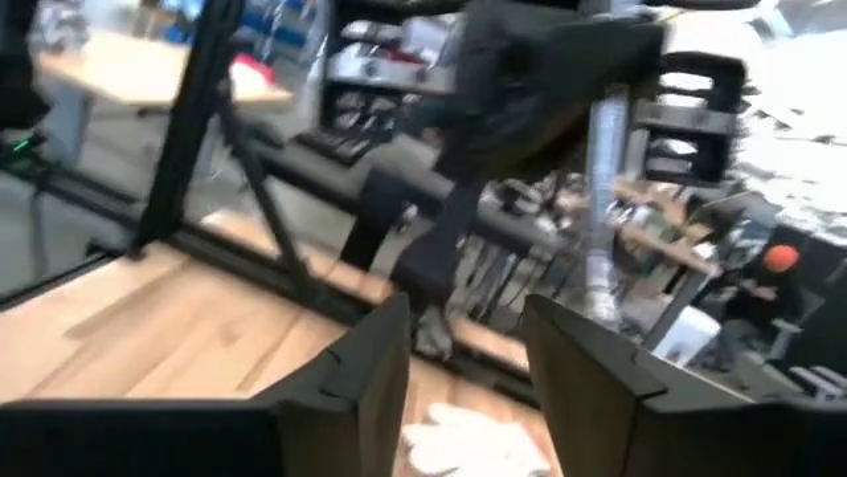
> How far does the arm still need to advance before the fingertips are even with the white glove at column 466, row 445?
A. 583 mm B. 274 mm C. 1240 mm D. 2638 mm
B.
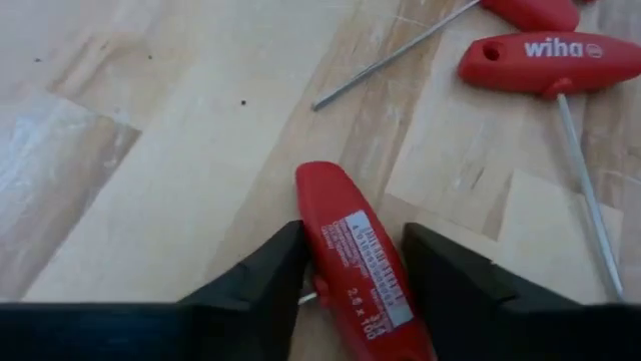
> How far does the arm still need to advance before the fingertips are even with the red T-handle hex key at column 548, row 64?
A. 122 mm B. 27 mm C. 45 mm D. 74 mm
B.
